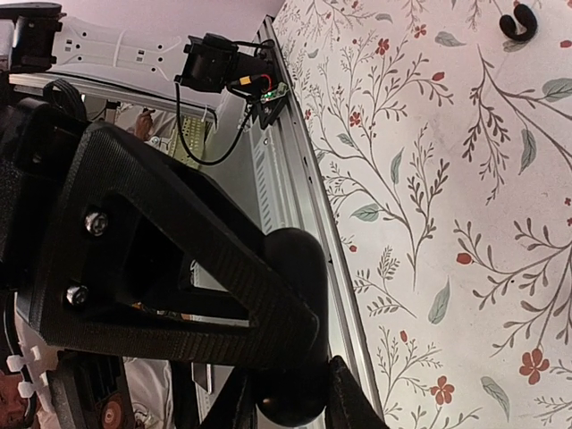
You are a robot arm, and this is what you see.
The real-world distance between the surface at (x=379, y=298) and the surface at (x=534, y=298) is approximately 11.8 centimetres.
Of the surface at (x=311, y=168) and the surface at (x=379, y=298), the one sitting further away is the surface at (x=311, y=168).
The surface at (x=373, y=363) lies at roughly 20.9 centimetres from the camera.
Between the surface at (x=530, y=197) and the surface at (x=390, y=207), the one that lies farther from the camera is the surface at (x=390, y=207).
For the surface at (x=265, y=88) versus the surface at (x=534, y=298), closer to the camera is the surface at (x=534, y=298).
